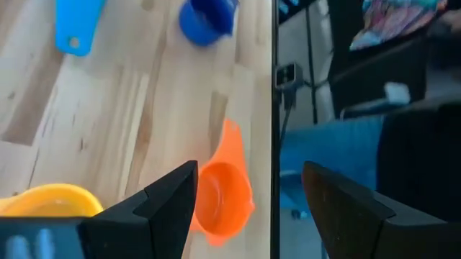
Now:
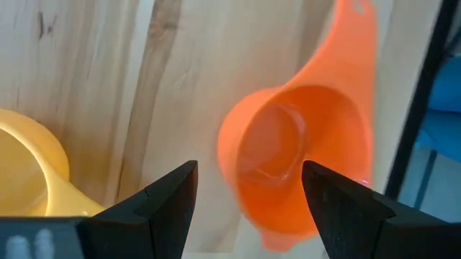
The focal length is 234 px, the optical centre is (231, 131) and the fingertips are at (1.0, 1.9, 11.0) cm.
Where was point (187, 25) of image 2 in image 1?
[154, 139]
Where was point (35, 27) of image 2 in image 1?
[78, 146]
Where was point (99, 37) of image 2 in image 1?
[110, 148]
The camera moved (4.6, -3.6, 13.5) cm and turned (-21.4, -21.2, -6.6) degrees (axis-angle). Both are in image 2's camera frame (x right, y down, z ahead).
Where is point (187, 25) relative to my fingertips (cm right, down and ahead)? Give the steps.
In image 1: (154, 139)
Lens distortion: small
With the camera's turn undone = (154, 139) rotated by (21.4, 21.2, 6.6) degrees = (247, 45)
Shift in x = 247 − 187 = 60 px
Pixels from centre = 247 − 231 = 16 px
Depth = (focal length × move right − pixels from centre × move ahead) / shift = (234 × 4.6 − 16 × 13.5) / 60 = (1076.4 − 216) / 60 = 860.4 / 60 = 14.3 cm
Right of the camera = (x − centre x) × depth / focal length = (187 − 231) × 14.3 / 234 = -2.7 cm
Down from the camera = (y − centre y) × depth / focal length = (25 − 131) × 14.3 / 234 = -6.5 cm
From the fingertips = (right, down, depth) − fingertips = (-2.7, -6.5, 14.3) − (1.0, 1.9, 11.0) = (-3.7, -8.4, 3.3) cm
Between the fingers? no
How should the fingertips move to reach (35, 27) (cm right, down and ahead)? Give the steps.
In image 1: (78, 146)
Lens distortion: small
With the camera's turn undone = (78, 146) rotated by (21.4, 21.2, 6.6) degrees = (181, 48)
Shift in x = 181 − 35 = 146 px
Pixels from centre = 181 − 231 = -50 px
Depth = (focal length × move right − pixels from centre × move ahead) / shift = (234 × 4.6 − (-50) × 13.5) / 146 = (1076.4 − (-675)) / 146 = 1751.4 / 146 = 12.0 cm
Right of the camera ≈ -10.2 cm
Down from the camera ≈ -5.4 cm
From the fingertips = (right, down, depth) − fingertips = (-10.2, -5.4, 12.0) − (1.0, 1.9, 11.0) = (-11.2, -7.3, 1.0) cm
Between the fingers? no
